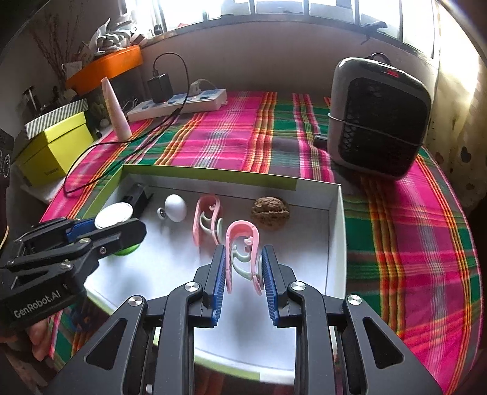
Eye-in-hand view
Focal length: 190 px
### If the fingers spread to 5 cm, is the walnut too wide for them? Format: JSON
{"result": false}

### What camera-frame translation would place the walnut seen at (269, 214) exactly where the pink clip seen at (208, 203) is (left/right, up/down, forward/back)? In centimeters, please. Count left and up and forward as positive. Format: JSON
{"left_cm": 5, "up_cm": 1, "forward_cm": 2}

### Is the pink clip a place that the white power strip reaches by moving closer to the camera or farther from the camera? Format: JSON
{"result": "closer"}

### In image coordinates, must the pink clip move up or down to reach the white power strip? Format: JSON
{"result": "up"}

